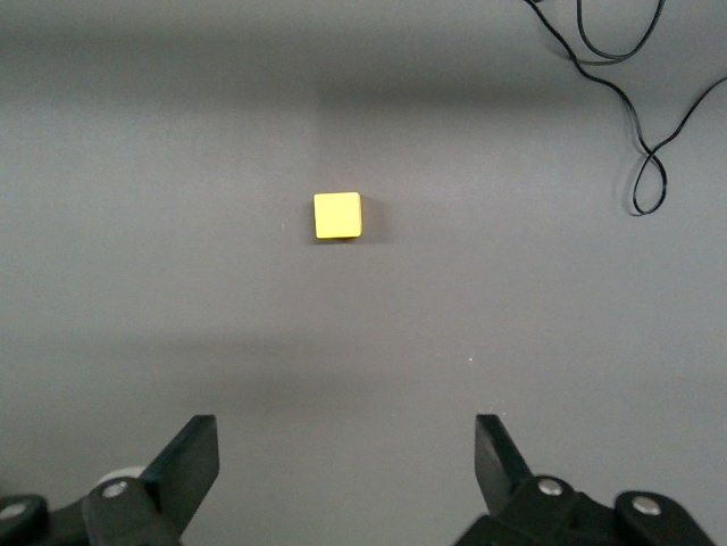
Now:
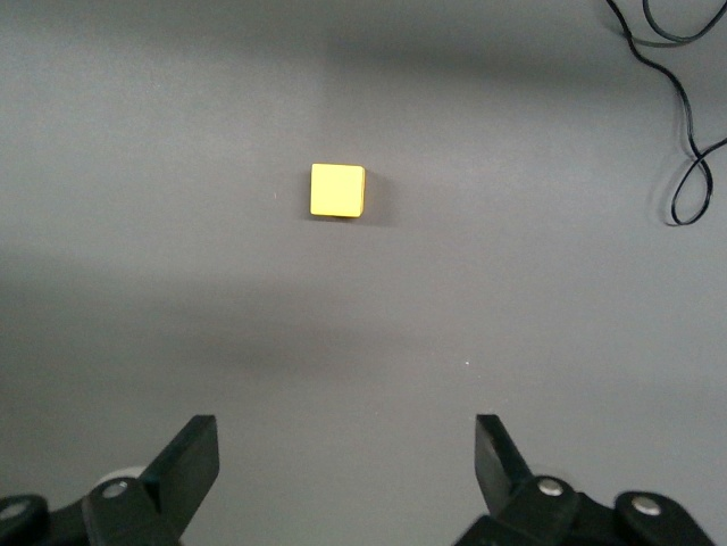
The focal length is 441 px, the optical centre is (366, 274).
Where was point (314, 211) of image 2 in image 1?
[319, 235]
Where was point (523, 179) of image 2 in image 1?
[499, 188]
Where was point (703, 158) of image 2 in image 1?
[654, 154]
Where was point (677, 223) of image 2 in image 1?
[640, 213]
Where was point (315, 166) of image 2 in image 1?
[316, 196]
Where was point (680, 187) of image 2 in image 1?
[638, 181]
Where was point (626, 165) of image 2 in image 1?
[588, 167]
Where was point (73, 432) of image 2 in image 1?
[116, 463]
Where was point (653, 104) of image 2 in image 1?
[604, 112]
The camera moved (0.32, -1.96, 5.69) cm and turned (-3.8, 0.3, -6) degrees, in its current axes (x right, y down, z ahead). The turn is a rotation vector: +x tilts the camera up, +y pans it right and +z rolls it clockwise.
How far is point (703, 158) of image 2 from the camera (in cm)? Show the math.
In image 1: (654, 154)
Lens distortion: small
Corrected for the turn = (654, 154) rotated by (3.8, -0.3, 6) degrees = (669, 154)
Parallax in x = 669 - 703 = -34 px
Pixels from centre = 669 - 366 = 303 px
Depth = (focal length * move right - pixels from centre * move ahead) / parallax = (441 * 0.32 - 303 * 5.69) / (-34) = (141.12 - 1724.07) / (-34) = -1582.95 / (-34) = 46.6 cm
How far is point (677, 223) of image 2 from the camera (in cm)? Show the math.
In image 1: (640, 213)
Lens distortion: small
Corrected for the turn = (640, 213) rotated by (3.8, -0.3, 6) degrees = (646, 212)
Parallax in x = 646 - 677 = -31 px
Pixels from centre = 646 - 366 = 280 px
Depth = (focal length * move right - pixels from centre * move ahead) / parallax = (441 * 0.32 - 280 * 5.69) / (-31) = (141.12 - 1593.2) / (-31) = -1452.08 / (-31) = 46.8 cm
